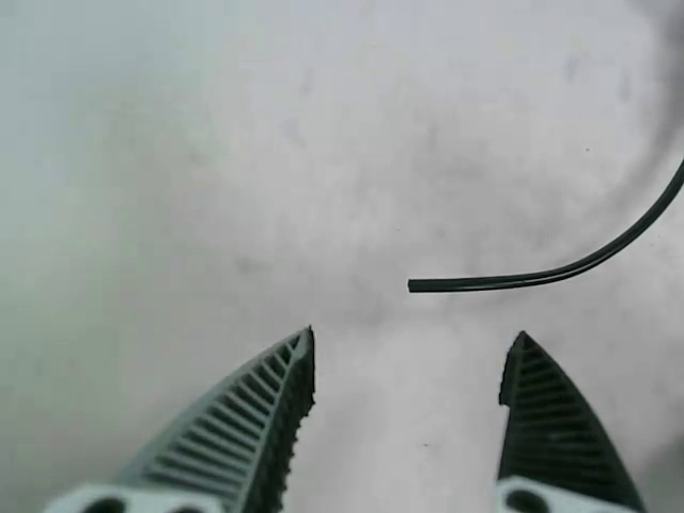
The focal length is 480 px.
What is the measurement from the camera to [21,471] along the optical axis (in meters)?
0.17

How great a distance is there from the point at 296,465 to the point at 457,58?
0.509 feet

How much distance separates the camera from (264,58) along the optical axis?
0.614ft

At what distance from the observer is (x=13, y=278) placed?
0.18m

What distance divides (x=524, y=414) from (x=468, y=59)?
0.13m

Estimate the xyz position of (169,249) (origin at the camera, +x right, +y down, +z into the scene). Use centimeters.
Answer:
(-6.3, -0.2, 17.7)

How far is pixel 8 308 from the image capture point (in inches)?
7.06

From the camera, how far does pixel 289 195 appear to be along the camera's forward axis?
0.18 m

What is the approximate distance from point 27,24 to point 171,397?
167 mm

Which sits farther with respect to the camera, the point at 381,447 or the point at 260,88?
the point at 260,88

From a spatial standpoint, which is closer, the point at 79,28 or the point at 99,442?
the point at 99,442

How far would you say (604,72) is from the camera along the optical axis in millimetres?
181

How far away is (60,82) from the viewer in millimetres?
195

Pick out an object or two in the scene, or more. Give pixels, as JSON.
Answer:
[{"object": "wire", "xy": [414, 284]}]

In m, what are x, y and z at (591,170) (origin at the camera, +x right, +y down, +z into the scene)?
(0.090, -0.031, 0.174)

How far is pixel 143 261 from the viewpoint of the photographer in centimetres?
17.7

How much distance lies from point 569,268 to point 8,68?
23.2 cm
